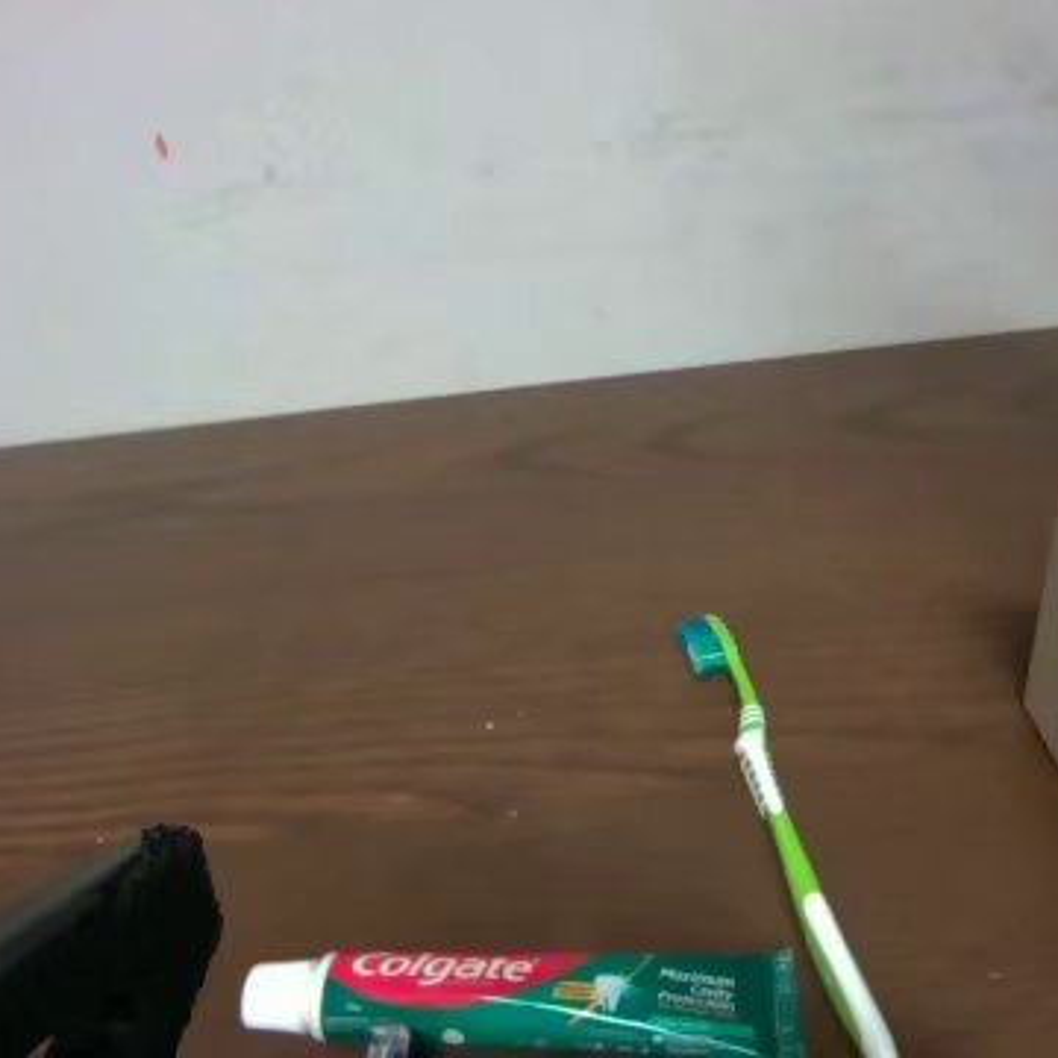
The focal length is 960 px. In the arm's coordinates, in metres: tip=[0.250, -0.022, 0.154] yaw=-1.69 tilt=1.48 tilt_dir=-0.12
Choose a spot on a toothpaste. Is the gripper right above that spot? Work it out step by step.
Toothpaste: pixel (553, 1000)
Going straight down, the gripper lands: below the image
Gap right in the image ≈ -0.032 m
Gap up in the image ≈ 0.083 m
Image right, in the arm's axes = (cos(yaw), sin(yaw)) = (cos(-1.69), sin(-1.69)) = (-0.119, -0.993)
Image up, in the arm's axes = (-sin(yaw), cos(yaw)) = (0.993, -0.119)
Move = gap right × image right + gap up × image up = -0.032 × (-0.119, -0.993) + 0.083 × (0.993, -0.119) = (0.086, 0.022) m
Target = tip + move = (0.250, -0.022) + (0.086, 0.022) = (0.336, 0.000) m
Length of the move = √(0.086² + 0.022²) = 0.089 m
Lined up (within 0.02 m)? 0.089 ≥ 0.02, so no
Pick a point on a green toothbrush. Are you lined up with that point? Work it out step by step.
Green toothbrush: pixel (709, 645)
Going straight down, the gripper lands: below the image
Gap right in the image ≈ 0.016 m
Gap up in the image ≈ 0.234 m
Image right, in the arm's axes = (cos(yaw), sin(yaw)) = (cos(-1.69), sin(-1.69)) = (-0.119, -0.993)
Image up, in the arm's axes = (-sin(yaw), cos(yaw)) = (0.993, -0.119)
Move = gap right × image right + gap up × image up = 0.016 × (-0.119, -0.993) + 0.234 × (0.993, -0.119) = (0.230, -0.044) m
Target = tip + move = (0.250, -0.022) + (0.230, -0.044) = (0.480, -0.066) m
Length of the move = √(0.230² + (-0.044)²) = 0.234 m
Lined up (within 0.02 m)? 0.234 ≥ 0.02, so no
